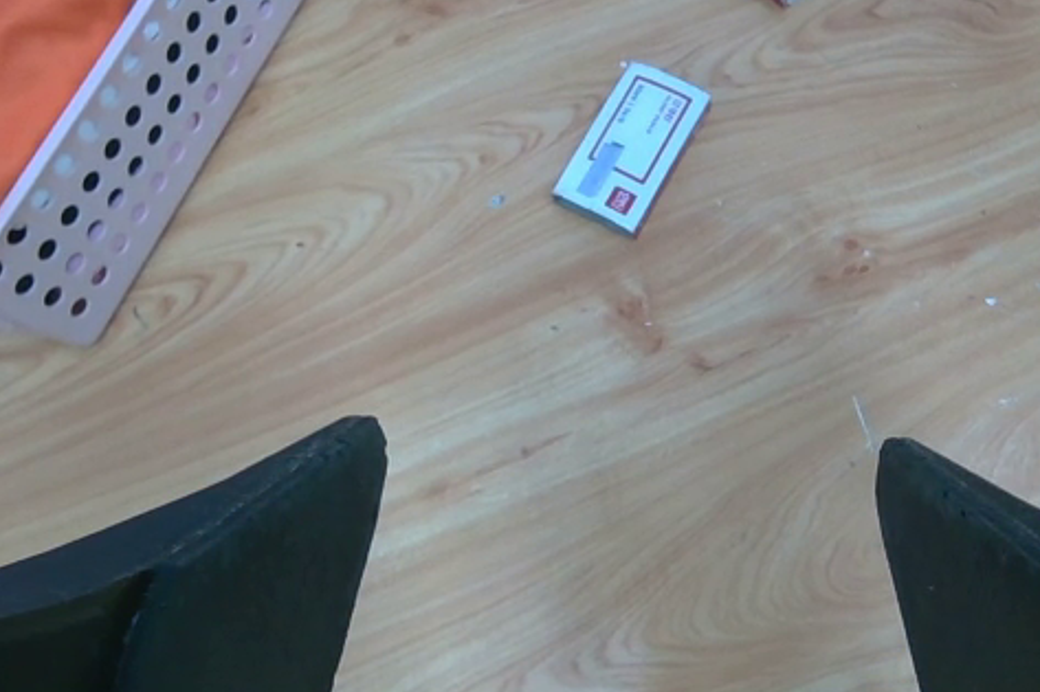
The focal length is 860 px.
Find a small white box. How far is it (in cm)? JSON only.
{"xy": [618, 172], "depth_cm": 35.0}
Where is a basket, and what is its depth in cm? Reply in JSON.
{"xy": [67, 244], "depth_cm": 32.2}
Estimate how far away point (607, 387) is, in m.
0.34
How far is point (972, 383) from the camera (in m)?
0.33
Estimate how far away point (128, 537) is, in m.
0.09
